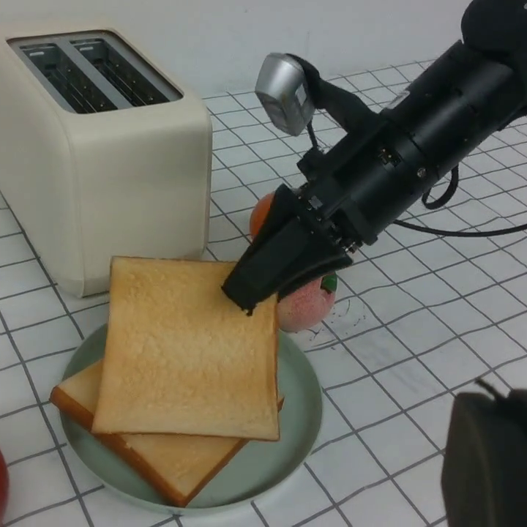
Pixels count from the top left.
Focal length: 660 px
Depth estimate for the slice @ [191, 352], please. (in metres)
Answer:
Approx. 0.418 m.
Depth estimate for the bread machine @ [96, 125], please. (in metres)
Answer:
Approx. 0.439 m.
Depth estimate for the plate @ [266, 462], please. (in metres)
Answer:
Approx. 0.441 m.
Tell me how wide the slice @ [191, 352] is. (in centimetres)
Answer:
Approx. 10.9 cm.
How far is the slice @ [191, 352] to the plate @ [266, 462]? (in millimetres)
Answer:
Approx. 93 mm.
